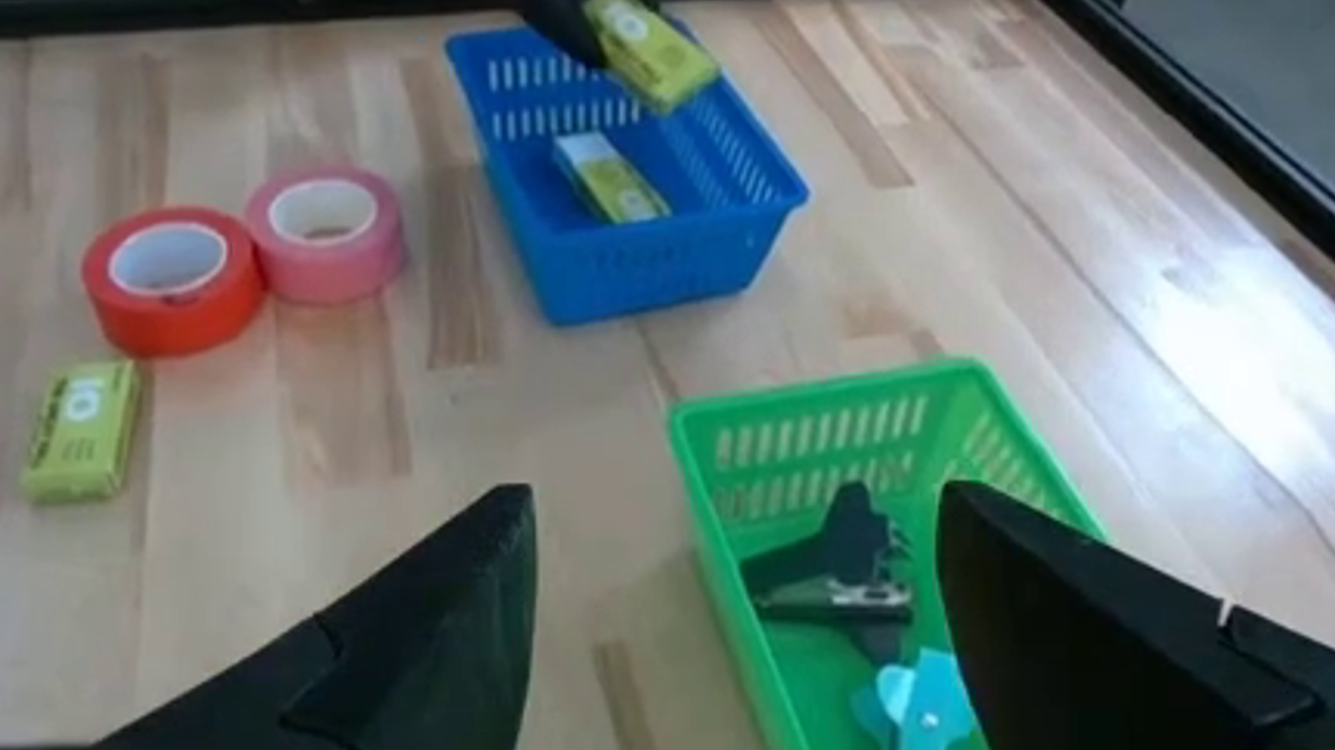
Input: To get to the green basket near (915, 429) in this view, which way must the small green box near (75, 463) slide, left or right?
A: right B: left
Output: A
Input: Is the small green box near (75, 463) under 10 mm wide?
A: Yes B: No
Output: B
